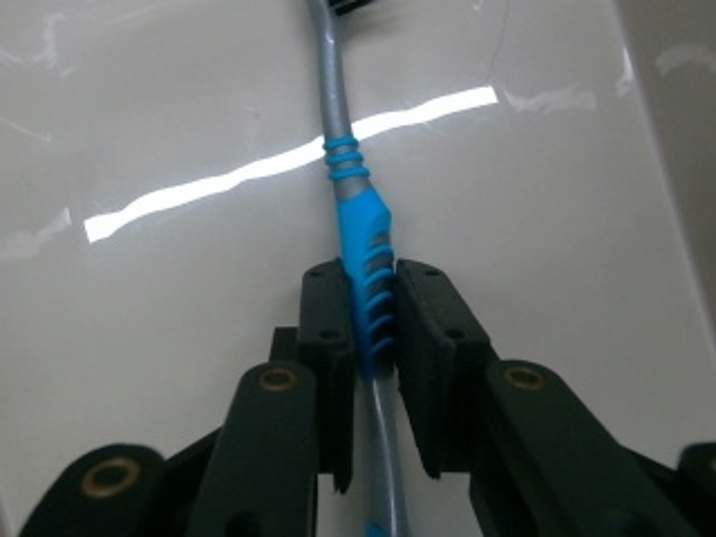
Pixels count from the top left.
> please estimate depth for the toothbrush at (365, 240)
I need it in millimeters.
86mm
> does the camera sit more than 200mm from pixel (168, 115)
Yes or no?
no
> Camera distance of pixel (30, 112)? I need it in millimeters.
112mm
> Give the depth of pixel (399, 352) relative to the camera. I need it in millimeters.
89mm
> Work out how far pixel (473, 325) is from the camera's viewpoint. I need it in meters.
0.075m
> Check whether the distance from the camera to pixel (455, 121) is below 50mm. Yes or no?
no
